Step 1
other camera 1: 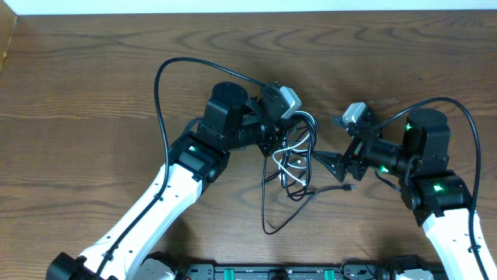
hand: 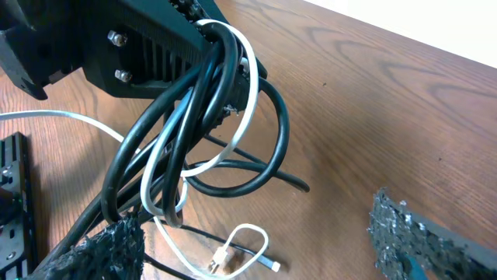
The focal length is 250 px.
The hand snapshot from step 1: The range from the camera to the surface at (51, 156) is 47 centimetres.
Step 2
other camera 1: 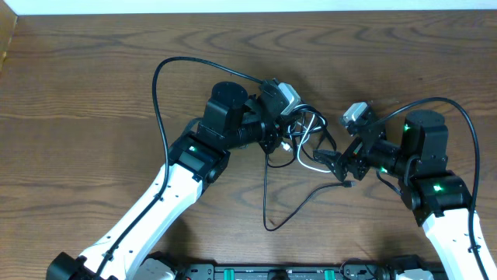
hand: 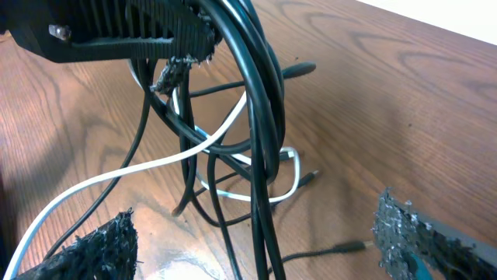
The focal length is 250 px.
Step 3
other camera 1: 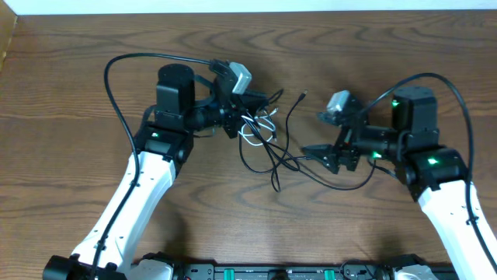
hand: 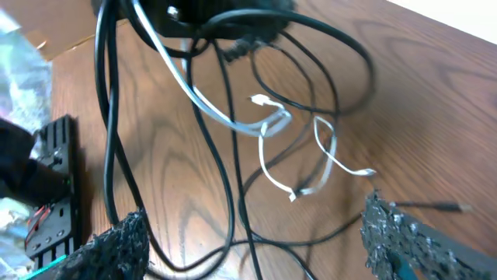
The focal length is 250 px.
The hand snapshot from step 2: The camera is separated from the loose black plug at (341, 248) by 27 centimetres.
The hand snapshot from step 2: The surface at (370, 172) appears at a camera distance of 31 centimetres.
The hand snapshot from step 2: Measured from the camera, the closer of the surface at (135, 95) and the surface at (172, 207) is the surface at (172, 207).
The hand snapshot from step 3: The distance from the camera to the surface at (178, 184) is 40 centimetres.
